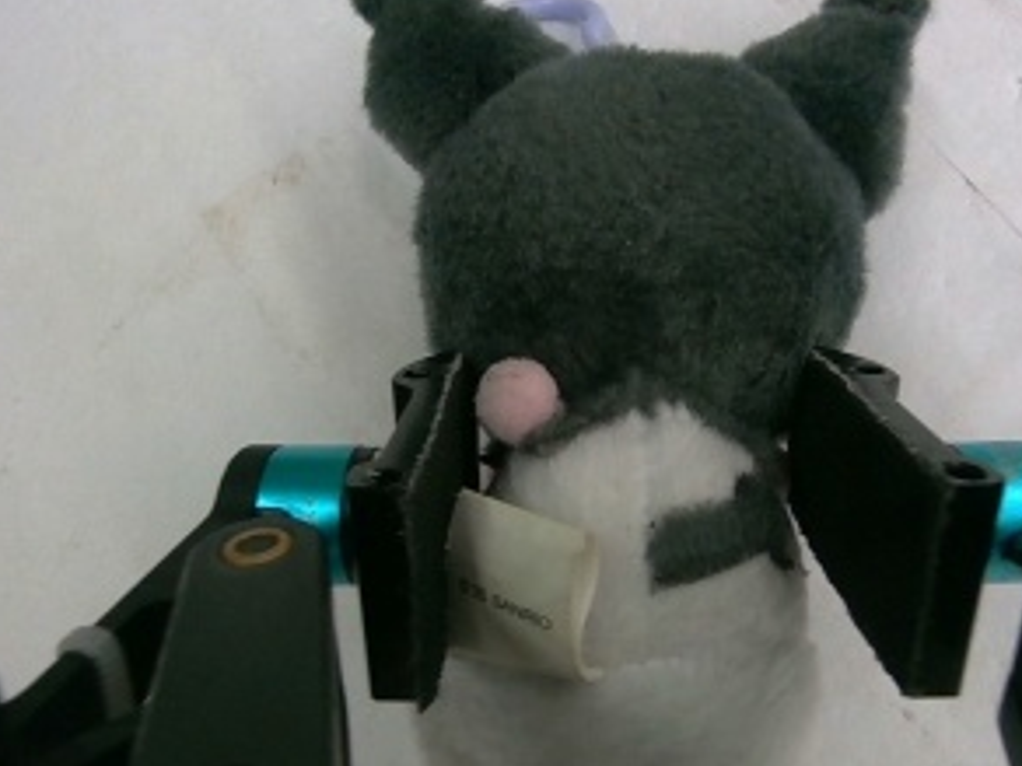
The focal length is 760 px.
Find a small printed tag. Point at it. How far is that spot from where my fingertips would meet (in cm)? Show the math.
Where the fingertips would meet: pixel (615, 439), depth ~ 11.2 cm
Small printed tag: pixel (523, 557), depth ~ 8.0 cm
Forward = object depth - fingertip depth = 8.0 - 11.2 = -3.2 cm
Right of the fingertips ~ -1.2 cm
Down from the fingertips ~ 1.0 cm
Distance = sqrt(forward**2 + right**2 + down**2) = sqrt((-3.2)**2 + (-1.2)**2 + 1.0**2) = 3.6 cm
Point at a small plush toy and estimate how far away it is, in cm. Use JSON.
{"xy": [656, 183], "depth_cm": 8.2}
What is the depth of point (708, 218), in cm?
8.1
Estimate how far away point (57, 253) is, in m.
0.151
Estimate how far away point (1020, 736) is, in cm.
6.8
